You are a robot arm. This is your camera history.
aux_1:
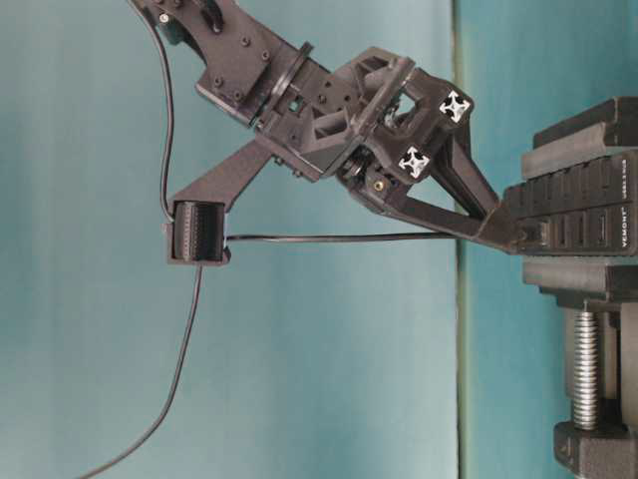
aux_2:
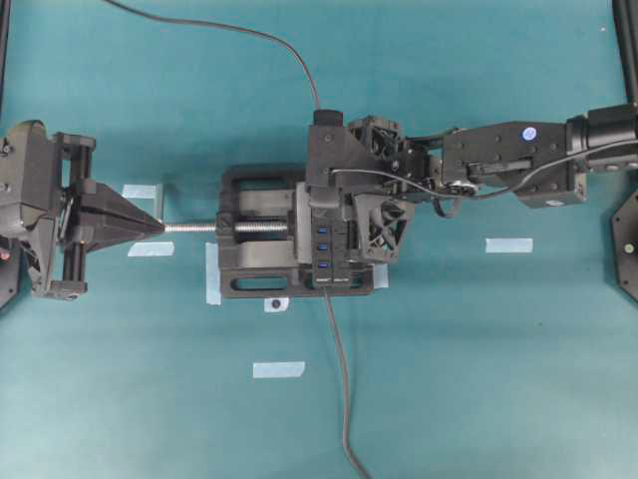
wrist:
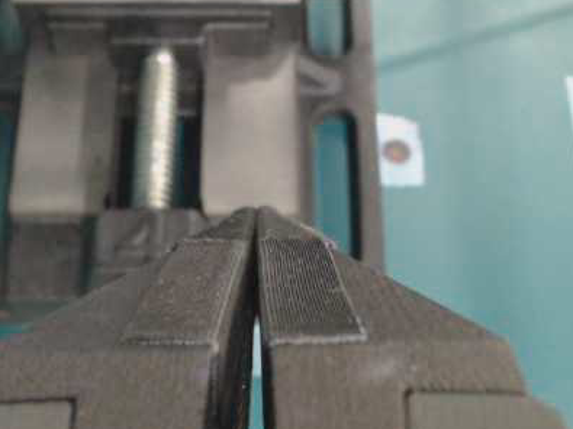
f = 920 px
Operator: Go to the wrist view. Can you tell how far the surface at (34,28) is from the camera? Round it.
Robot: About 32 centimeters.
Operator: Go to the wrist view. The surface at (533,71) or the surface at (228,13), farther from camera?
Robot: The surface at (533,71) is farther.
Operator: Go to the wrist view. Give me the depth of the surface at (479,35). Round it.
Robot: About 37 centimeters from the camera.
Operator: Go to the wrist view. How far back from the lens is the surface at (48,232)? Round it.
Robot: Approximately 30 centimeters.
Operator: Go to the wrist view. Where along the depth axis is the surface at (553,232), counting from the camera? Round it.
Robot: Maybe 34 centimeters.
